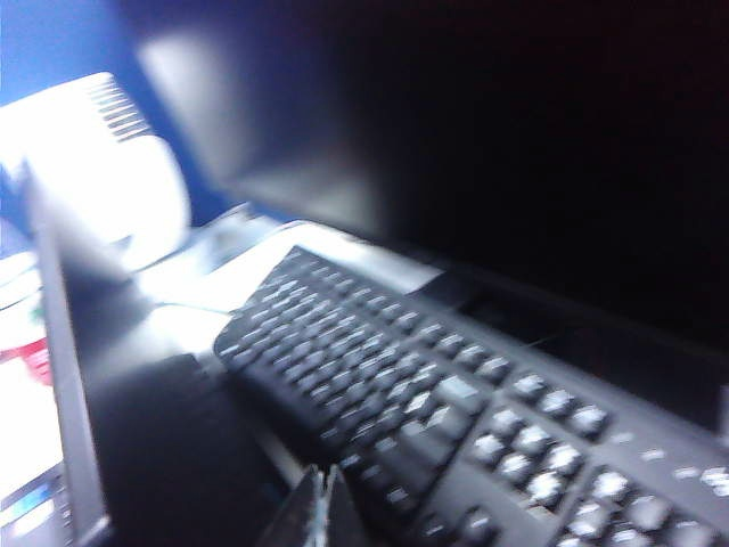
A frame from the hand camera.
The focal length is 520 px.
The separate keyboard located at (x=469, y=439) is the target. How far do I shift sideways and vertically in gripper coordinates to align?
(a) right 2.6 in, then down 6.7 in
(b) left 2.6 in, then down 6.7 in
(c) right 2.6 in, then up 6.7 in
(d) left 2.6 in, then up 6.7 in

a

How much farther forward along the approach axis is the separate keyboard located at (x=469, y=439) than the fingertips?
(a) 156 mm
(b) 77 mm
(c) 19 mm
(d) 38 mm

a

